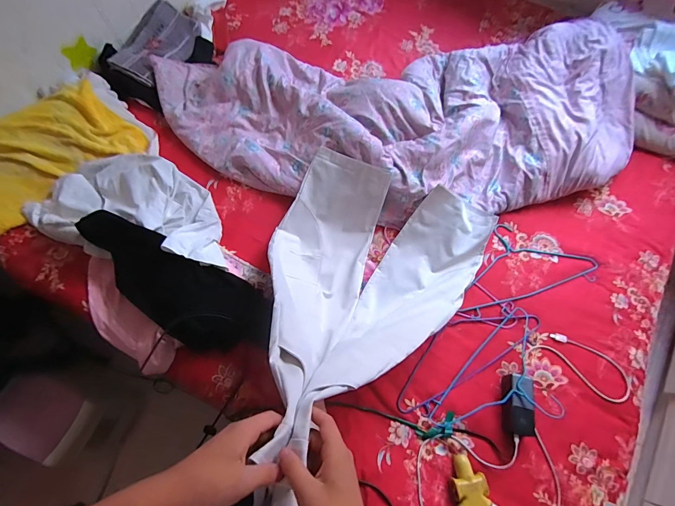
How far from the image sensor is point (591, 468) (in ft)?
2.47

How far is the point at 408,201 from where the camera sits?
0.95m

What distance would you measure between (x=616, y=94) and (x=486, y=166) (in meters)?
0.49

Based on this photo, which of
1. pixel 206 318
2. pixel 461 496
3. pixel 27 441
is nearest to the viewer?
pixel 461 496

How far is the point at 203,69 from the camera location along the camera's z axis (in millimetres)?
1101

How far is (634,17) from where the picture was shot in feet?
3.64

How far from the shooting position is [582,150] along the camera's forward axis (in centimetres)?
98.4

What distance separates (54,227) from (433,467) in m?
1.05

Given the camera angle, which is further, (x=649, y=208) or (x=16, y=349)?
(x=16, y=349)

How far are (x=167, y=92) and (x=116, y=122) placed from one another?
0.20 m

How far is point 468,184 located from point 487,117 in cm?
19.6

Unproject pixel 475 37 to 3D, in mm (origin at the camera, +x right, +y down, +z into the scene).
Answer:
(534, -832, 1335)

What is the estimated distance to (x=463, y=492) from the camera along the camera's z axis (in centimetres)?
72.0

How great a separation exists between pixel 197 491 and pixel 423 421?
1.937 feet

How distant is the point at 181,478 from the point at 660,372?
175.1cm

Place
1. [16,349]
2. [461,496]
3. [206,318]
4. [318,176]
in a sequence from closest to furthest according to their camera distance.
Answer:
[461,496] → [206,318] → [318,176] → [16,349]

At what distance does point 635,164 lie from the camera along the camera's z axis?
3.552 feet

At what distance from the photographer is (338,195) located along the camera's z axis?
0.97 m

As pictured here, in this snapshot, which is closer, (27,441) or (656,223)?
(656,223)

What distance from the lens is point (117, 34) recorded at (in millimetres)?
1159

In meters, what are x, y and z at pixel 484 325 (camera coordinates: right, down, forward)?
(0.382, 0.188, 0.900)

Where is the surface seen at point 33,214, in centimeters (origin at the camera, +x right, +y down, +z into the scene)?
(-77.5, -9.7, 88.1)

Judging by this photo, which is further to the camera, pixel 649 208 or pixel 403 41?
pixel 403 41
